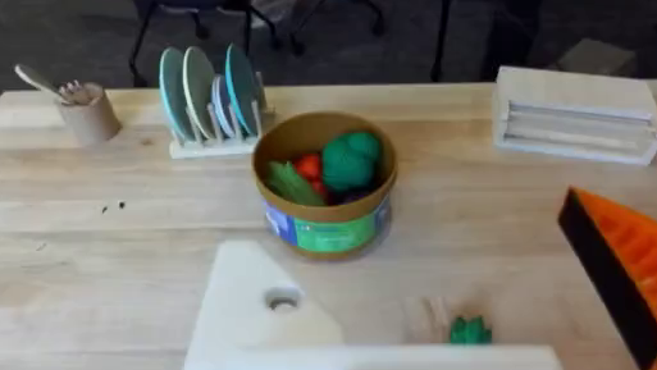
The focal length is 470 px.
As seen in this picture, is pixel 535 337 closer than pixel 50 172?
Yes

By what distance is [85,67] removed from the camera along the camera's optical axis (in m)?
2.469

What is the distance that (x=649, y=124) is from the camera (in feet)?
1.762

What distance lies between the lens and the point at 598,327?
1.363 feet

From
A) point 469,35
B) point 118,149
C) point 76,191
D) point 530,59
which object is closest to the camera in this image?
point 76,191

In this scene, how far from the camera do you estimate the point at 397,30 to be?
261.1 centimetres

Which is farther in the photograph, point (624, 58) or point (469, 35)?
point (469, 35)

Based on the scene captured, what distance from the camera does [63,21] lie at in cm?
285.0

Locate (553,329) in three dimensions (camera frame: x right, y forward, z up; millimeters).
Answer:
(205, 417, -131)

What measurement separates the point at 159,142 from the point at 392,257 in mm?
344

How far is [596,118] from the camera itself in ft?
1.823

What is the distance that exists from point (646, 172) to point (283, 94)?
481mm

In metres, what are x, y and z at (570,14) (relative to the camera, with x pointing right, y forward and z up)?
(1.400, 2.644, 0.984)

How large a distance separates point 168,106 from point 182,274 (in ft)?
0.613

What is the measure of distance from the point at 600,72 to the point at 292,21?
5.315 feet

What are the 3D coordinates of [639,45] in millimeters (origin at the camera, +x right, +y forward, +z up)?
(1626, 2377, 729)

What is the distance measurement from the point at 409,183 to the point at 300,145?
0.458 feet

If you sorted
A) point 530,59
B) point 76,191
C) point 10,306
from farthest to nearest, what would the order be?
point 530,59
point 76,191
point 10,306

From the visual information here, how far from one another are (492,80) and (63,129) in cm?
146.1

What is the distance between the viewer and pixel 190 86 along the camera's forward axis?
528 millimetres

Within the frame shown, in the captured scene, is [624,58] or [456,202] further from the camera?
[624,58]

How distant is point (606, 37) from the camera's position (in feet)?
8.047

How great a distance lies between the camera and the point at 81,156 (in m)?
0.605
